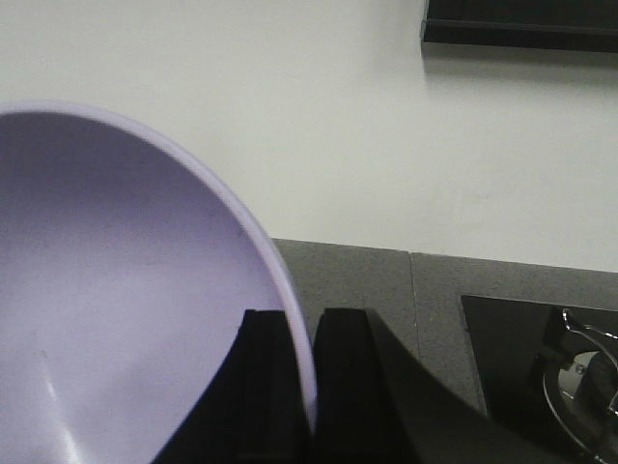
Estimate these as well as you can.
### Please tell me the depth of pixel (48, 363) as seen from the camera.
17.3 centimetres

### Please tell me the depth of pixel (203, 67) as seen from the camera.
64.8 centimetres

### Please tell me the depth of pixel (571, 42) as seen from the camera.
52.2 centimetres

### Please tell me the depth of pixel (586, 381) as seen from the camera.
47.9 centimetres

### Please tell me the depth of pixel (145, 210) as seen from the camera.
15.6 centimetres

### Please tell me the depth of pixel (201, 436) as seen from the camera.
7.1 centimetres

